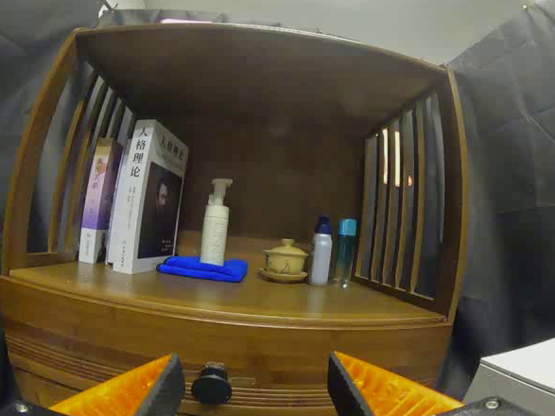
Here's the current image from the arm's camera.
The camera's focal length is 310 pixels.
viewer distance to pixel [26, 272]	273 millimeters
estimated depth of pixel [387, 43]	1527 millimeters
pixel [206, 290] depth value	377 millimeters
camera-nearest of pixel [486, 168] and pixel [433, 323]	pixel [433, 323]
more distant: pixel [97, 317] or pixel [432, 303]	pixel [432, 303]
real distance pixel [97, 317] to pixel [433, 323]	365 millimeters
